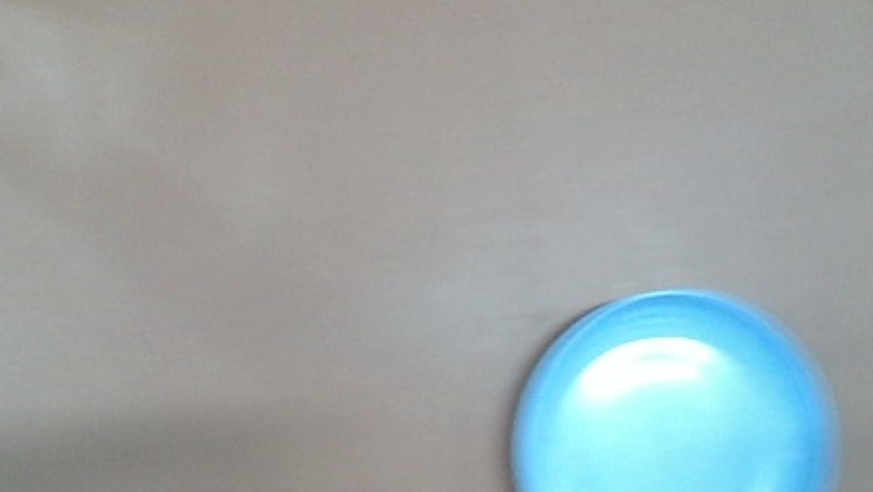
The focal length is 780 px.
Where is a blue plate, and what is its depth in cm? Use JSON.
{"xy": [675, 434], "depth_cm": 50.0}
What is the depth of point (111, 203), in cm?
48.9
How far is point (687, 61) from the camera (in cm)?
51.7
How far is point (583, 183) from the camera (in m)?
0.51
